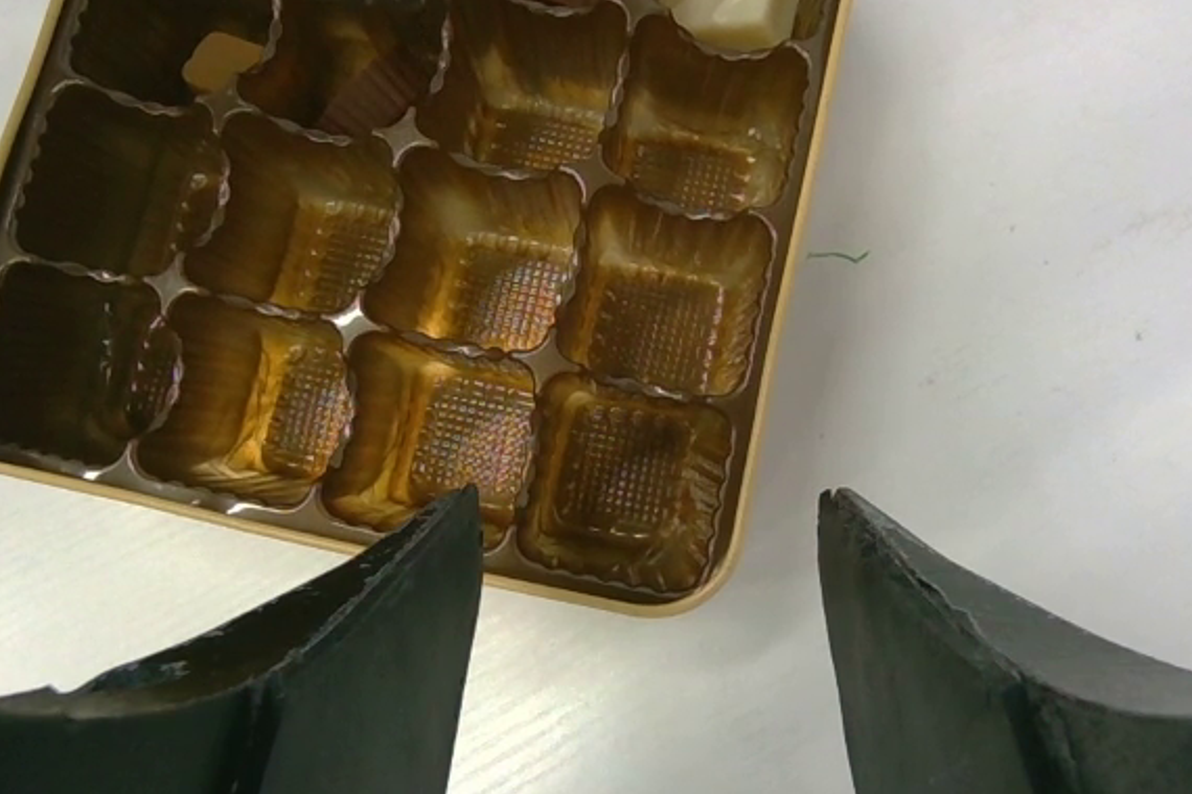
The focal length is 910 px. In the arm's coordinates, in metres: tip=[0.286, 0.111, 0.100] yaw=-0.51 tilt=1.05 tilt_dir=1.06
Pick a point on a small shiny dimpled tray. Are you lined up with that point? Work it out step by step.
Small shiny dimpled tray: pixel (436, 308)
Going straight down, the gripper lands at: (652, 523)
Gap right in the picture ≈ -0.057 m
Gap up in the picture ≈ 0.056 m
Picture right, in the arm's axes = (cos(yaw), sin(yaw)) = (cos(-0.51), sin(-0.51)) = (0.873, -0.488)
Picture up, in the arm's axes = (-sin(yaw), cos(yaw)) = (0.488, 0.873)
Move = gap right · picture right + gap up · picture up = -0.057 · (0.873, -0.488) + 0.056 · (0.488, 0.873) = (-0.022, 0.077) m
Target = tip + move = (0.286, 0.111) + (-0.022, 0.077) = (0.264, 0.188) m
Length of the move = √((-0.022)² + 0.077²) = 0.080 m
Lined up (within 0.02 m)? 0.080 ≥ 0.02, so no
